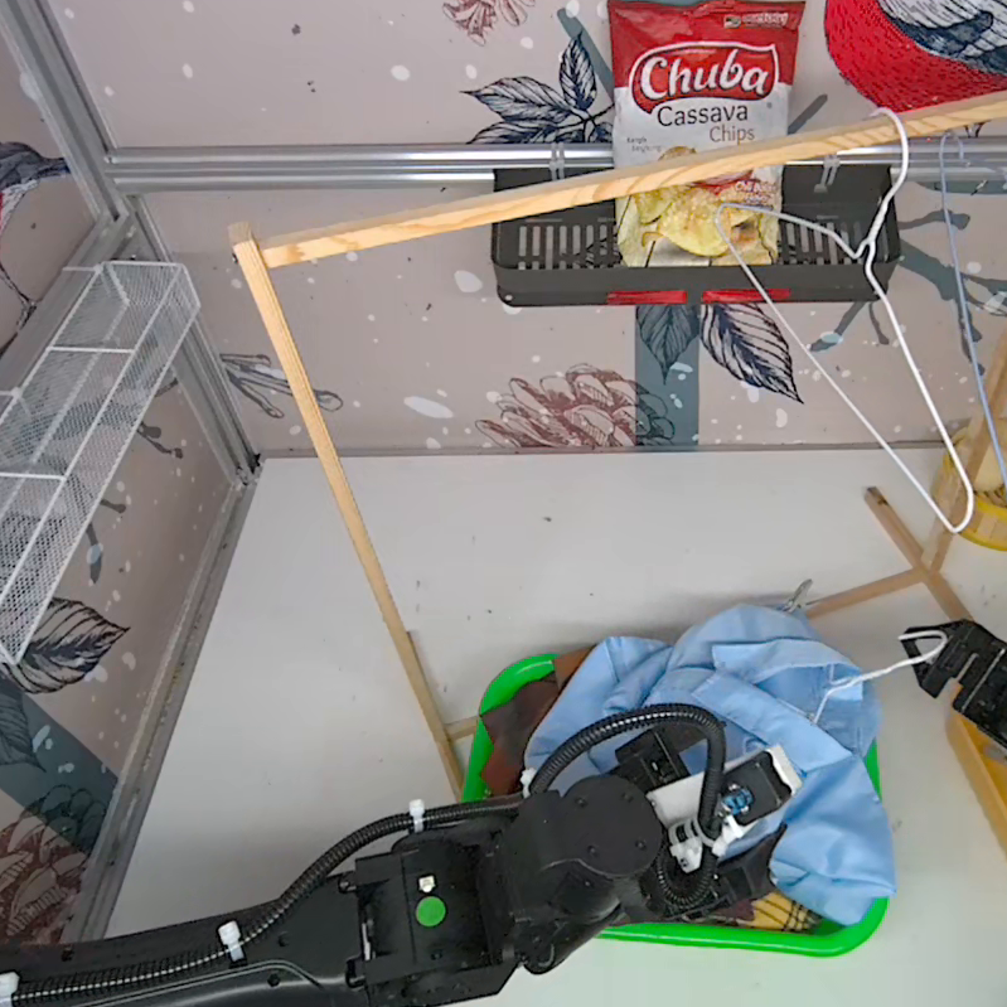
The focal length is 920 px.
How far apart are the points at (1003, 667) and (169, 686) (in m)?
0.91
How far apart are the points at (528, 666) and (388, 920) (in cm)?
44.1
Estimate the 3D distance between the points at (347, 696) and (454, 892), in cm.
55.1
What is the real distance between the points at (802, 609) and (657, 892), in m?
0.44
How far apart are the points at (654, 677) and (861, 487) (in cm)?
48.2
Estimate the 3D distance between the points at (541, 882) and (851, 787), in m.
0.42
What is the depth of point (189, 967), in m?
0.44
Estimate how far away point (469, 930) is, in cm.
48.5
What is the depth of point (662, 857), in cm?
56.0
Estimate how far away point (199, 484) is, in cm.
118.7
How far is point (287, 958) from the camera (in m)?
0.46
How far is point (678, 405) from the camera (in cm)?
124.5
